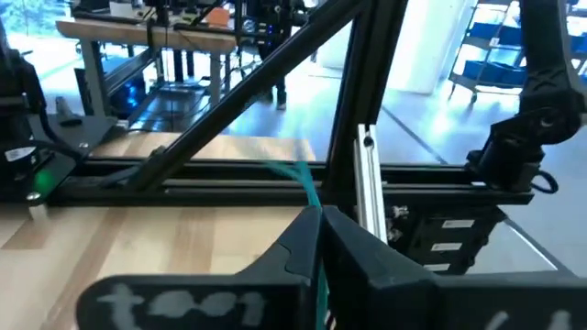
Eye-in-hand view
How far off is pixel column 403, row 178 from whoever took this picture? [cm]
42cm
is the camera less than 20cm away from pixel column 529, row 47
no
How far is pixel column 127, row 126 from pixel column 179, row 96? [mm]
2246mm
